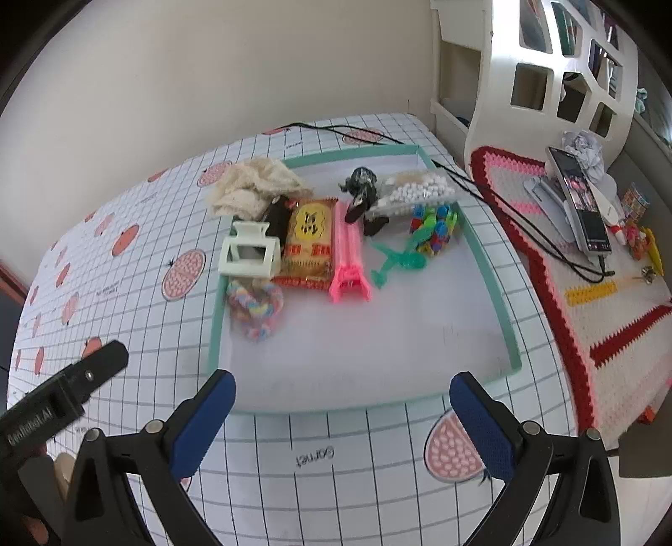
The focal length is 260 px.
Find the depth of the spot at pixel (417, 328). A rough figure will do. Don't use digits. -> Eight inches
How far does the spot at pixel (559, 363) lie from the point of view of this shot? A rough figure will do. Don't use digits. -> Seven inches
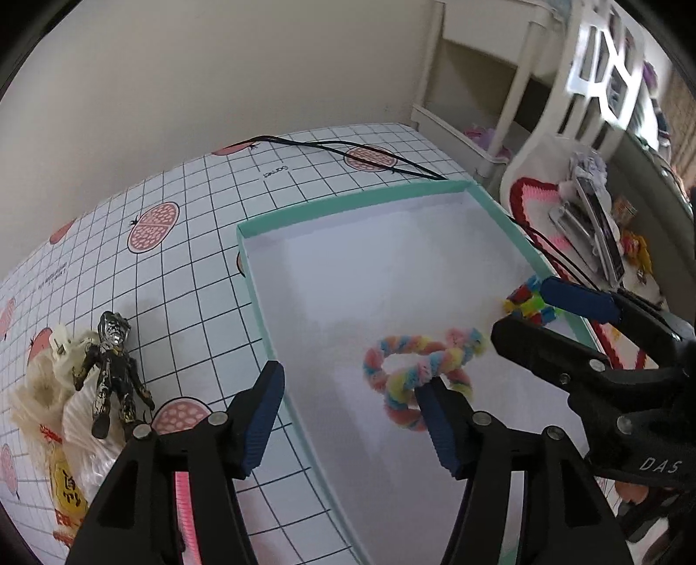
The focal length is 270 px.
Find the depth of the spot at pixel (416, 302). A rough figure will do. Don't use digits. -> Eight inches
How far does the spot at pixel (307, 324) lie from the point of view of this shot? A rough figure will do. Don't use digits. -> Seven inches
